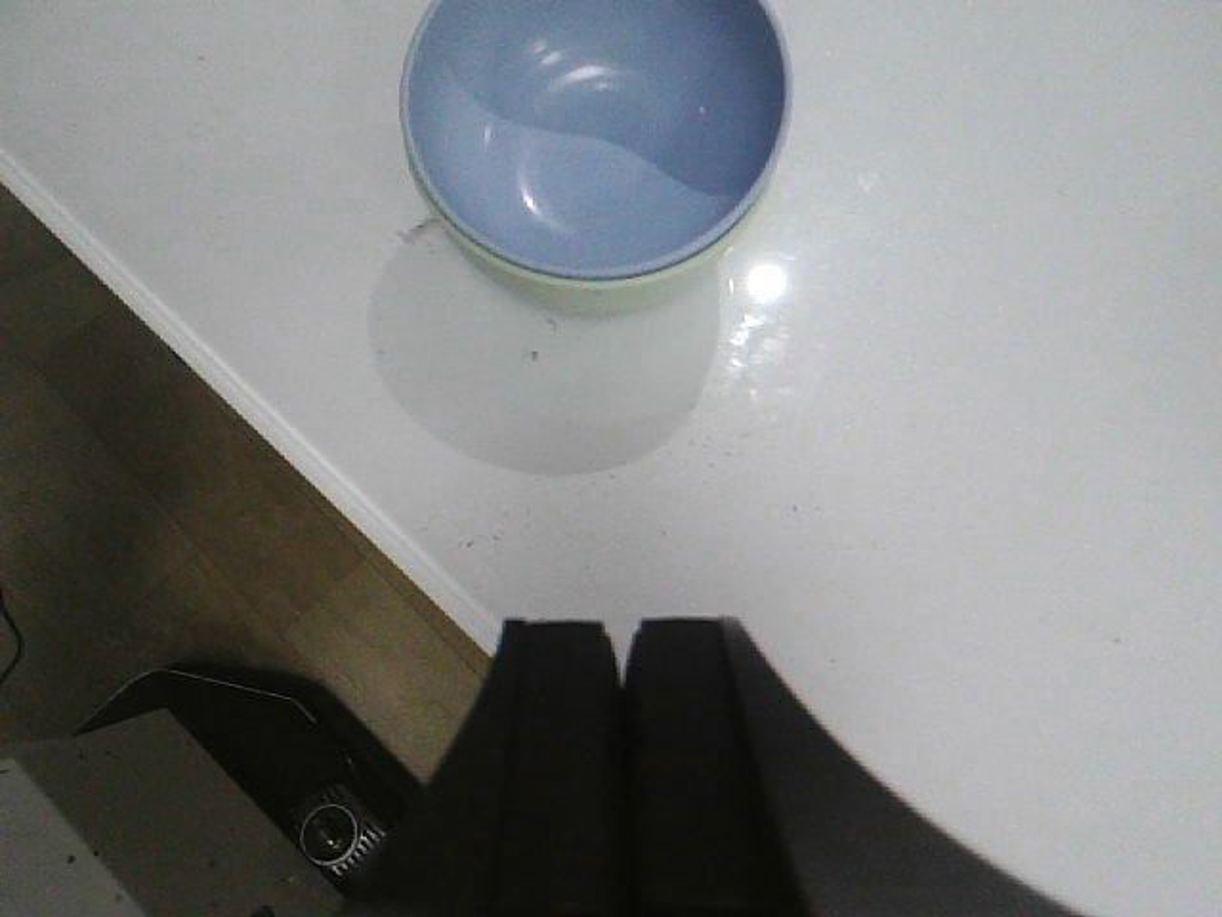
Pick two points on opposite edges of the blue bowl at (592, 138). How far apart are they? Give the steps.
Actual span: about 12.9 cm
Edge pixels: (405, 140), (778, 140)
Apparent span = 778 - 405 = 373 px
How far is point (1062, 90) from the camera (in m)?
0.429
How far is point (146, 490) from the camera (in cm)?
113.5
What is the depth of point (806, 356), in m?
0.376
